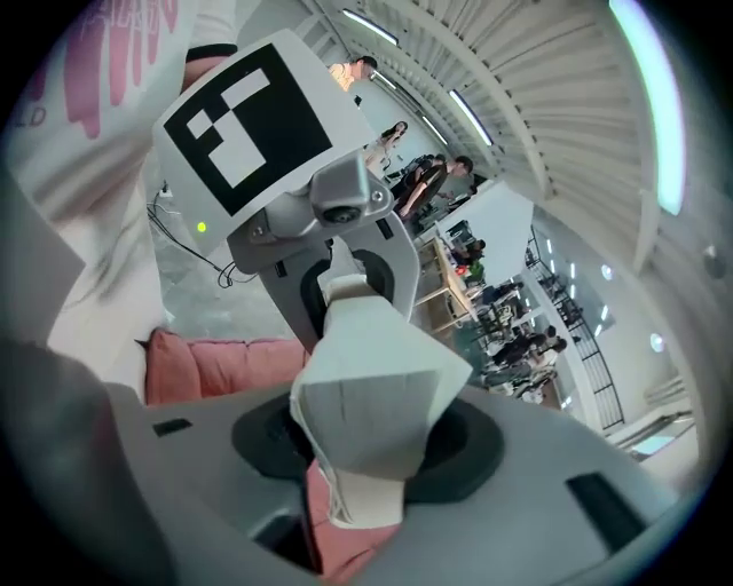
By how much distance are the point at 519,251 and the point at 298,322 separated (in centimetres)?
484.3

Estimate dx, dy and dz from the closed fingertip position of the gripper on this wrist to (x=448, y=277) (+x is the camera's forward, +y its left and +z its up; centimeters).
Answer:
(168.9, -89.8, 16.3)

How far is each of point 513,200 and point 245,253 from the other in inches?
175.78

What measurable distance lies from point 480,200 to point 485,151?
3.338ft

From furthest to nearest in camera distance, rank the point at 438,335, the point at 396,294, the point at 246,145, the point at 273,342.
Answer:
the point at 438,335, the point at 273,342, the point at 396,294, the point at 246,145

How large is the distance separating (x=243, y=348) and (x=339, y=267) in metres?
1.292

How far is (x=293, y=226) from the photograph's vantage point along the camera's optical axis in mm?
85

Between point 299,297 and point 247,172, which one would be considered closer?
point 247,172

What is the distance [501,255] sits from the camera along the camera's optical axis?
342.2 centimetres

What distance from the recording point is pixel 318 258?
10.0 centimetres

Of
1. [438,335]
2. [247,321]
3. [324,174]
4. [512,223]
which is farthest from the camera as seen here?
[512,223]

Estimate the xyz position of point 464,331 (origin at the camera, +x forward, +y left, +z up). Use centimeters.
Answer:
(278.4, -172.4, -78.4)

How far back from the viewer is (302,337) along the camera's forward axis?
11.6cm

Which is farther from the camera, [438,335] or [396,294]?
[438,335]

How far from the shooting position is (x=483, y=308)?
286.8cm

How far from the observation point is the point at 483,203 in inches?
117.86

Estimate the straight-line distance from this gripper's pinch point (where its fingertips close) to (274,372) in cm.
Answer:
55.5

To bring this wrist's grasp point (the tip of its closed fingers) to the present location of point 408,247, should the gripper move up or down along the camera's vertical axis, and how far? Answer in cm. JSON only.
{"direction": "up", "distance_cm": 7.9}

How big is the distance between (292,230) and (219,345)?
595 millimetres

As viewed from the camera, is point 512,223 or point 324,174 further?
point 512,223

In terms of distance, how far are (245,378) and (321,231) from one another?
0.593 meters

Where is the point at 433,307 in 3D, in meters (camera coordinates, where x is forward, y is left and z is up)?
(2.742, -1.093, -0.330)

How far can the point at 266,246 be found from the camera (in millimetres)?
90

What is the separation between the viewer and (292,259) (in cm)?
9.7

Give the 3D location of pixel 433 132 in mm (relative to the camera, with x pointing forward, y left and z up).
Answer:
(3215, -1617, 3824)

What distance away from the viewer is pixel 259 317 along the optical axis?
0.972m

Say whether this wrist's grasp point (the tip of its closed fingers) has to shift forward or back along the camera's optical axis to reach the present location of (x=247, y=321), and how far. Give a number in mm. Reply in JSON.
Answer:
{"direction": "forward", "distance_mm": 802}
